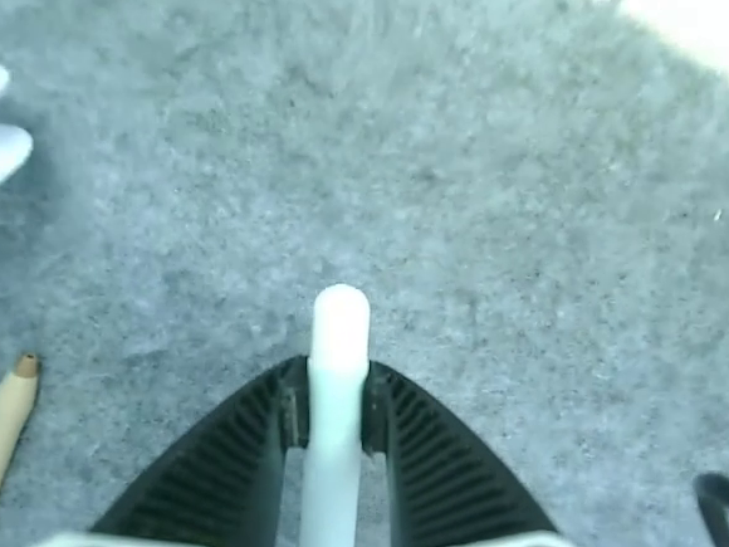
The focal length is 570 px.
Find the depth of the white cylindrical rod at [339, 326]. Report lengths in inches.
Roughly 5.0 in from the viewpoint.
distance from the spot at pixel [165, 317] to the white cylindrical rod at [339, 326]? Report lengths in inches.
Best guess: 2.8 in.
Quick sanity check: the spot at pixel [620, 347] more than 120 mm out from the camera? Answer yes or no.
yes
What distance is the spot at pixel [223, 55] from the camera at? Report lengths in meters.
About 0.154 m from the camera.
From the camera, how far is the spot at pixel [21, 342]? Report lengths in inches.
I'd say 6.8 in.
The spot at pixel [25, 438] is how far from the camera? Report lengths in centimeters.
18.2 cm.
